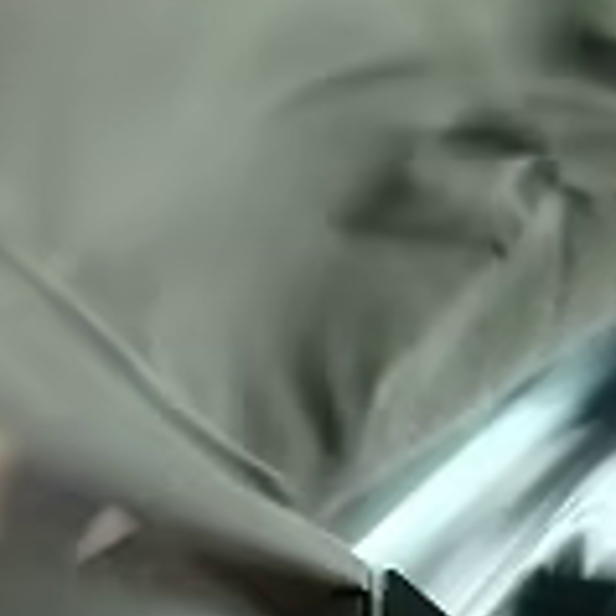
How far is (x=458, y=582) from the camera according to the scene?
0.740 meters

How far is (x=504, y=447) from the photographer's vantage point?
783 millimetres

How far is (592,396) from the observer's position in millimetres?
919

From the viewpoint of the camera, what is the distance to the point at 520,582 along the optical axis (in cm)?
77.7

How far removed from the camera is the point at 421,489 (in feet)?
2.264

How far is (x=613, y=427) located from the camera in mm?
971

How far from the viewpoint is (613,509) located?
976 mm

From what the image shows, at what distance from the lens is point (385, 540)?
0.654m

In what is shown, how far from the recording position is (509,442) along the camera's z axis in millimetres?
789
